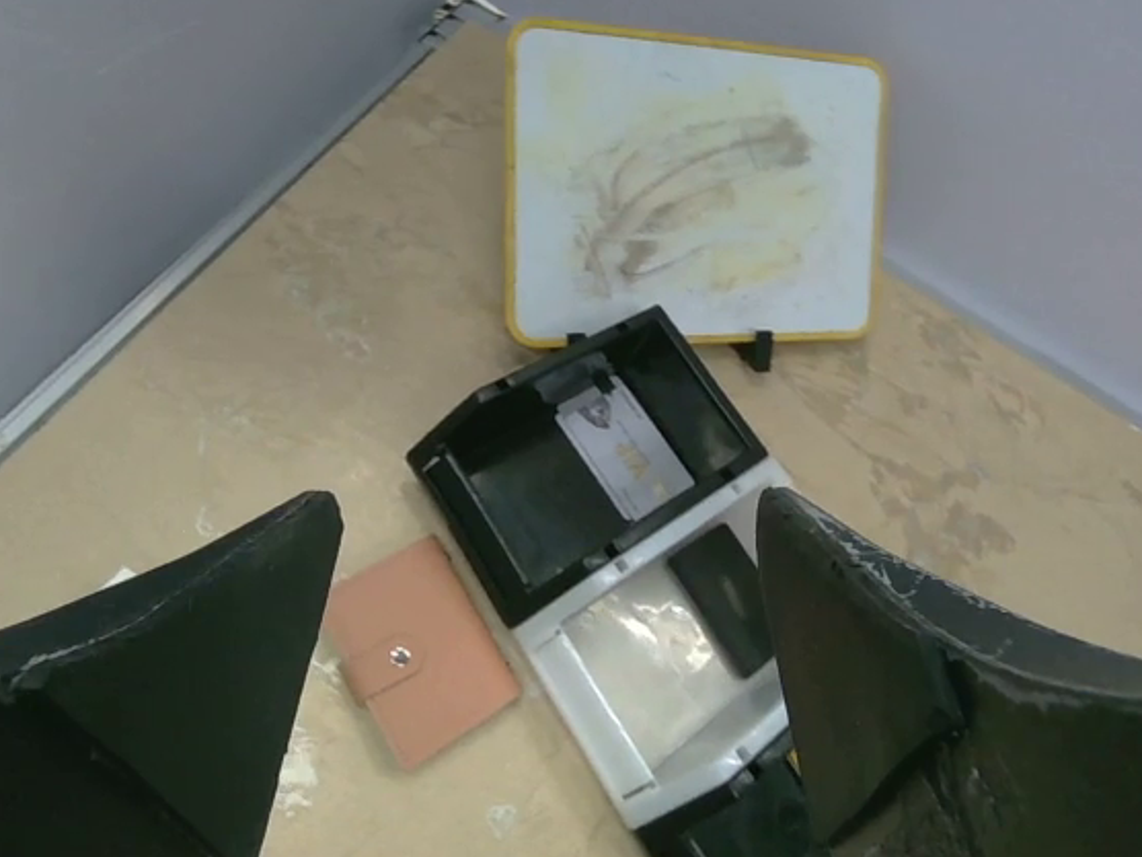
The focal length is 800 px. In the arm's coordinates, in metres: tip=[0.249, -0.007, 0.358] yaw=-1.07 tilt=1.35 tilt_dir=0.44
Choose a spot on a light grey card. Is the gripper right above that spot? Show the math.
Light grey card: pixel (621, 449)
Spot straight below the gripper: (406, 712)
Offset right in the picture ≈ 0.128 m
Offset up in the picture ≈ 0.171 m
Picture right, in the arm's axes = (cos(yaw), sin(yaw)) = (cos(-1.07), sin(-1.07)) = (0.480, -0.877)
Picture up, in the arm's axes = (-sin(yaw), cos(yaw)) = (0.877, 0.480)
Move = offset right × picture right + offset up × picture up = 0.128 × (0.480, -0.877) + 0.171 × (0.877, 0.480) = (0.211, -0.030) m
Target = tip + move = (0.249, -0.007) + (0.211, -0.030) = (0.460, -0.037) m
Distance to move = √(0.211² + (-0.030)²) = 0.213 m
Lined up (within 0.02 m)? 0.213 ≥ 0.02, so no
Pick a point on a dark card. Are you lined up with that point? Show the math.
Dark card: pixel (719, 603)
Spot straight below the gripper: (406, 712)
Offset right in the picture ≈ 0.189 m
Offset up in the picture ≈ 0.069 m
Picture right, in the arm's axes = (cos(yaw), sin(yaw)) = (cos(-1.07), sin(-1.07)) = (0.480, -0.877)
Picture up, in the arm's axes = (-sin(yaw), cos(yaw)) = (0.877, 0.480)
Move = offset right × picture right + offset up × picture up = 0.189 × (0.480, -0.877) + 0.069 × (0.877, 0.480) = (0.151, -0.133) m
Target = tip + move = (0.249, -0.007) + (0.151, -0.133) = (0.400, -0.140) m
Distance to move = √(0.151² + (-0.133)²) = 0.201 m
Lined up (within 0.02 m)? 0.201 ≥ 0.02, so no
